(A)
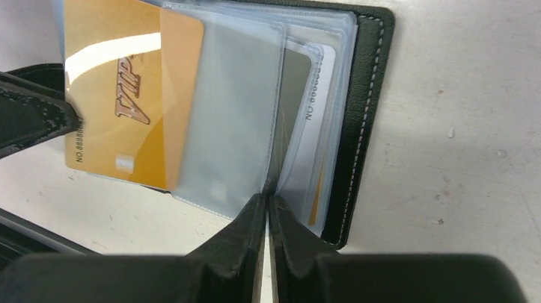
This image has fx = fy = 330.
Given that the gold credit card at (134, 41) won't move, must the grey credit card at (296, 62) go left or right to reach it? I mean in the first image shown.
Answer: Left
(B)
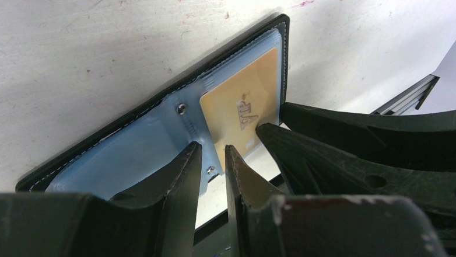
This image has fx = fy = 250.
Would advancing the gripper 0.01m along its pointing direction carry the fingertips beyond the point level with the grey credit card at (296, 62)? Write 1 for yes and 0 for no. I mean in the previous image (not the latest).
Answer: 0
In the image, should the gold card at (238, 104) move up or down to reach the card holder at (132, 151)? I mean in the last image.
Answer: Down
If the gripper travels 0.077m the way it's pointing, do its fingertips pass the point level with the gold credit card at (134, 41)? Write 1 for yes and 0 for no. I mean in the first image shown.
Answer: 1
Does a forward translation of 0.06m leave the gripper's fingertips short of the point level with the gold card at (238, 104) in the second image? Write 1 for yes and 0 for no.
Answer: 0
